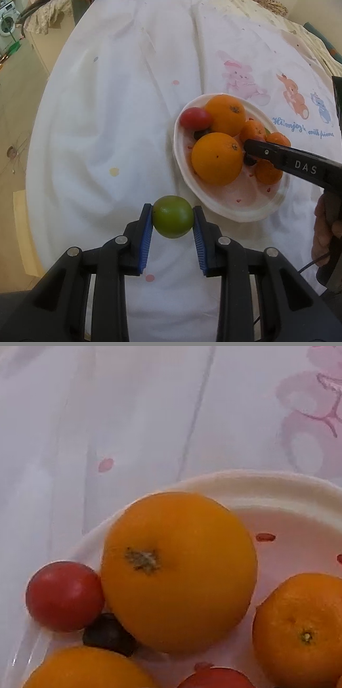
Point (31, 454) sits 0.262 m from the camera.
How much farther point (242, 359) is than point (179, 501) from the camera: 0.082 m.
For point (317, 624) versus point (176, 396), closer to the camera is point (317, 624).
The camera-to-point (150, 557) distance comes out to 0.136 m.
